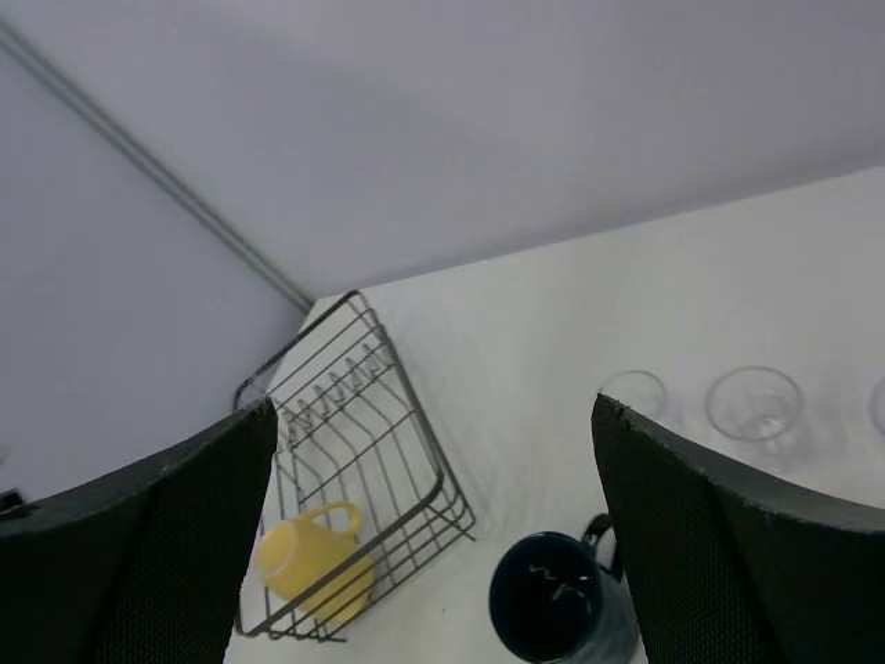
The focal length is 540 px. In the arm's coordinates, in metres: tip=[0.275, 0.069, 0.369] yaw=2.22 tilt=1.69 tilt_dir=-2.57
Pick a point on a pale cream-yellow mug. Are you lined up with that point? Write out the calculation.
Pale cream-yellow mug: pixel (299, 552)
Going straight down, the gripper lands: below the picture
Error right in the picture ~ -0.310 m
Error up in the picture ~ 0.140 m
Picture right, in the arm's axes = (cos(yaw), sin(yaw)) = (cos(2.22), sin(2.22)) = (-0.605, 0.797)
Picture up, in the arm's axes = (-sin(yaw), cos(yaw)) = (-0.797, -0.605)
Move = error right * picture right + error up * picture up = -0.310 * (-0.605, 0.797) + 0.140 * (-0.797, -0.605) = (0.076, -0.332) m
Target = tip + move = (0.275, 0.069) + (0.076, -0.332) = (0.351, -0.263) m
Distance to move = sqrt(0.076**2 + (-0.332)**2) = 0.341 m
Lined up (within 0.02 m)? 0.341 >= 0.02, so no
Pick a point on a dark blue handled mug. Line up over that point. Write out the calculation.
Dark blue handled mug: pixel (560, 607)
Going straight down, the gripper lands: below the picture
Error right in the picture ~ -0.108 m
Error up in the picture ~ 0.079 m
Picture right, in the arm's axes = (cos(yaw), sin(yaw)) = (cos(2.22), sin(2.22)) = (-0.605, 0.797)
Picture up, in the arm's axes = (-sin(yaw), cos(yaw)) = (-0.797, -0.605)
Move = error right * picture right + error up * picture up = -0.108 * (-0.605, 0.797) + 0.079 * (-0.797, -0.605) = (0.002, -0.134) m
Target = tip + move = (0.275, 0.069) + (0.002, -0.134) = (0.277, -0.065) m
Distance to move = sqrt(0.002**2 + (-0.134)**2) = 0.134 m
Already lined up (within 0.02 m)? 0.134 >= 0.02, so no
